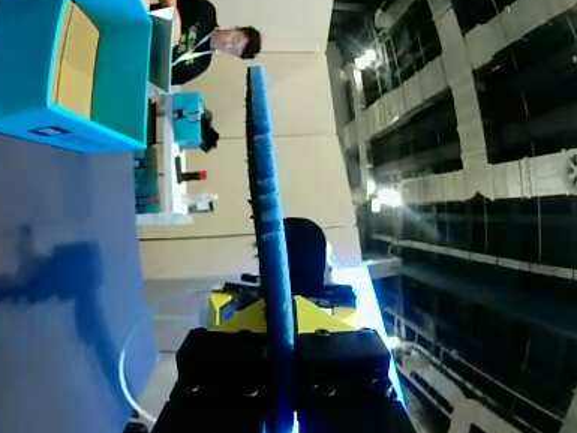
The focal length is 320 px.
nearer the camera, point (309, 122) or point (456, 282) = point (309, 122)
nearer the camera, point (153, 408) or point (474, 2) = point (153, 408)
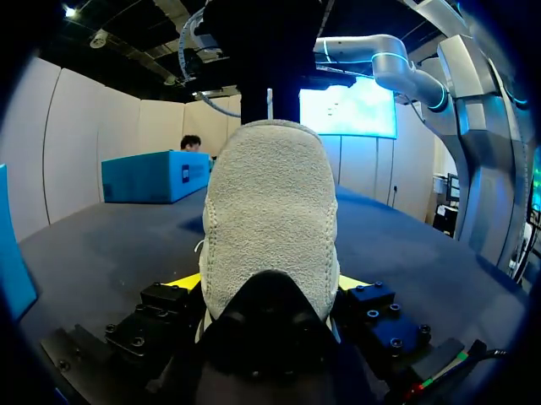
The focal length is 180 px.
nearer the camera, point (142, 246) or point (214, 187) = point (214, 187)
nearer the camera, point (319, 83) or point (133, 247) = point (319, 83)
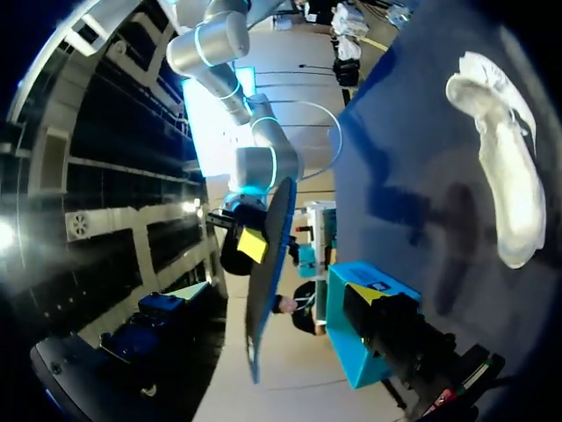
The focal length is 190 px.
nearer the camera, point (294, 71) or point (390, 273) = point (390, 273)
nearer the camera, point (185, 236) or point (198, 69) = point (198, 69)
